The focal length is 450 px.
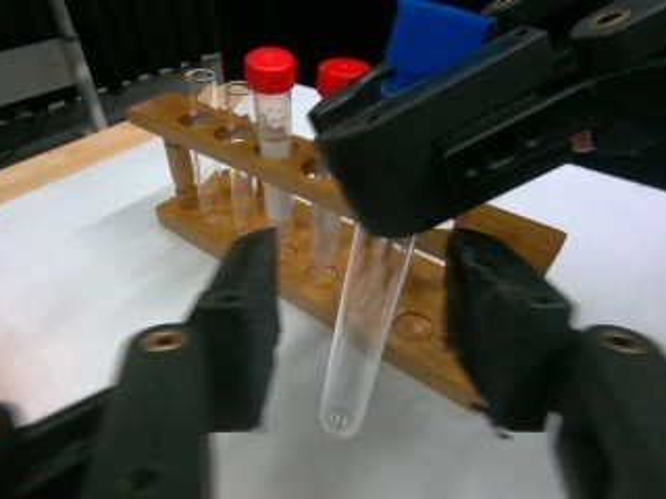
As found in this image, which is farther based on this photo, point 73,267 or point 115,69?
point 115,69

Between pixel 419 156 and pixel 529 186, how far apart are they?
0.325 metres

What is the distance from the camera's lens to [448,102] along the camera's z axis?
0.073 meters

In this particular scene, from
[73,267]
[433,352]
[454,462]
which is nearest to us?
[454,462]

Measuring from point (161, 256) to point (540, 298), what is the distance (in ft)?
0.861

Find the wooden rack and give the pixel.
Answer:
(510,231)

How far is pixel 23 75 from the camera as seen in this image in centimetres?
142.0

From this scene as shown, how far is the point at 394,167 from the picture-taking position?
0.252 ft

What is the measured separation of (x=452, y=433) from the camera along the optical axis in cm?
20.3

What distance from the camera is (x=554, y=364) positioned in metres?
0.074

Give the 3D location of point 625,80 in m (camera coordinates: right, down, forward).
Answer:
(0.043, -0.025, 0.068)

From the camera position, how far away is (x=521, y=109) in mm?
73

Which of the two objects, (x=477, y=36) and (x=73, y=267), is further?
(x=73, y=267)

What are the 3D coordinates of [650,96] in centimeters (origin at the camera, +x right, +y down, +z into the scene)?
(4.7, -2.3, 6.8)

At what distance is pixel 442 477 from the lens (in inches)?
7.42

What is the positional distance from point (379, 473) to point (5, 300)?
0.233 meters

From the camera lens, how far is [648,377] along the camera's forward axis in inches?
2.49
